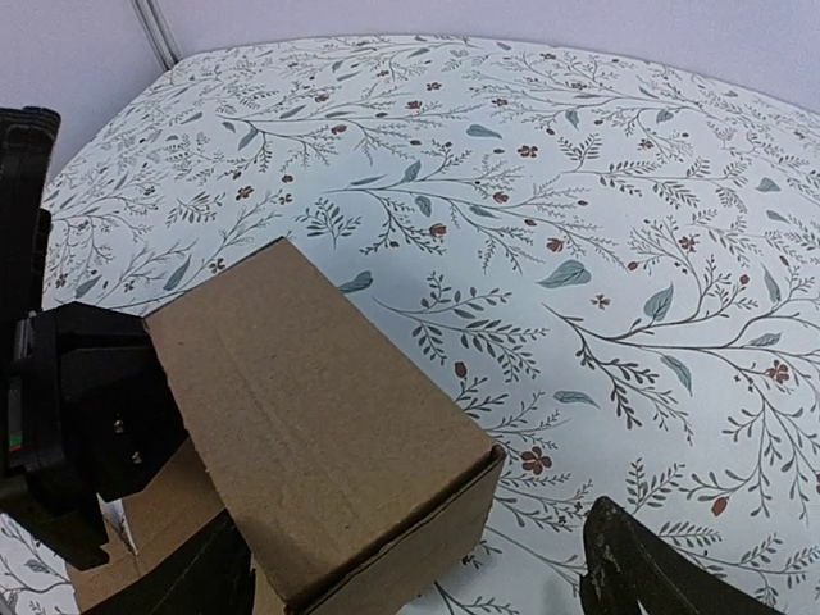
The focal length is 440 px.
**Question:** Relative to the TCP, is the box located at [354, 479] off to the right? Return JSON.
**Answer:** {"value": false}

